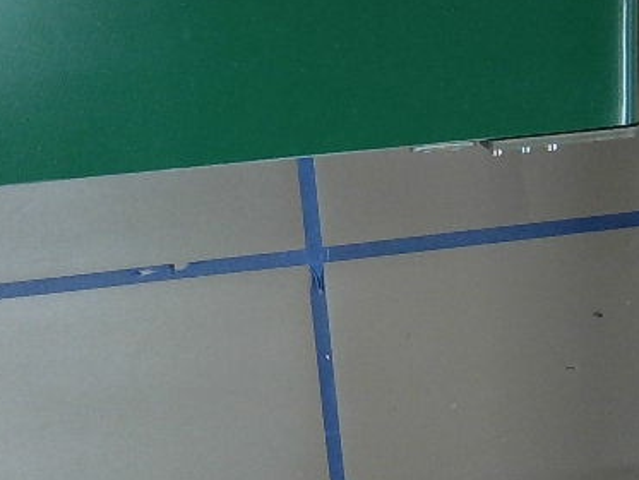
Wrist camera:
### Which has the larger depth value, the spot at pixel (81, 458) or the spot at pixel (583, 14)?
The spot at pixel (81, 458)

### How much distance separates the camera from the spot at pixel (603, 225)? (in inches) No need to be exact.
19 in

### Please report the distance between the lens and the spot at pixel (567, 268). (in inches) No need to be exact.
20 in

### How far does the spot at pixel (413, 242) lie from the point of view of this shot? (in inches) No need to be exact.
19 in

